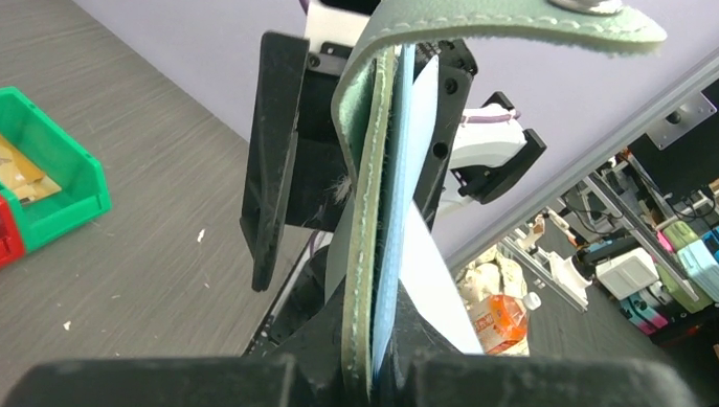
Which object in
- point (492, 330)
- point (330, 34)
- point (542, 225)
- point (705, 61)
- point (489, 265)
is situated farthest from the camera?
point (542, 225)

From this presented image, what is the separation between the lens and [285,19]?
0.829 m

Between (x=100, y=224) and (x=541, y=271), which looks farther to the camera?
(x=541, y=271)

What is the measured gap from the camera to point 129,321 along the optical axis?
55.8 centimetres

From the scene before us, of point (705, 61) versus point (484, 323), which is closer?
point (705, 61)

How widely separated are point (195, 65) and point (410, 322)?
0.932 m

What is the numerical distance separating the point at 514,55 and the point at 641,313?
5009mm

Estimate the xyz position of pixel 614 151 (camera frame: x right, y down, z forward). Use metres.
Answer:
(0.459, -0.094, 0.797)

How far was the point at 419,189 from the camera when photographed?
8.42 inches

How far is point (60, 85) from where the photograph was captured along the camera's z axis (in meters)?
0.729

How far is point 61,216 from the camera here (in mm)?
543

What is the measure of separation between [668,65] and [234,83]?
0.774 meters

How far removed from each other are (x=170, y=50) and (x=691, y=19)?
91.3 centimetres

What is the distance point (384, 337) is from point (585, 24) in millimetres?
62

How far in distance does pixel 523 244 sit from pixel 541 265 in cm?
9.5

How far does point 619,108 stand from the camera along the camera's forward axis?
776 mm

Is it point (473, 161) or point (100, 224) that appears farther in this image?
point (100, 224)

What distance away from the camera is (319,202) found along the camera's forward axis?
0.251m

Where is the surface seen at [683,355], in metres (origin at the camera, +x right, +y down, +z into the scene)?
(3.517, 1.643, 4.664)

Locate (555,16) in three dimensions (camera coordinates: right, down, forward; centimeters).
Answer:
(2.7, -2.6, 6.3)

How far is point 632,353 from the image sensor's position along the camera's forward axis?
13.702 feet

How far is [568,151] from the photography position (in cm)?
83.1

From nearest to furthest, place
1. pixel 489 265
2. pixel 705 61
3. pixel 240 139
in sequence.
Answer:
pixel 705 61
pixel 240 139
pixel 489 265
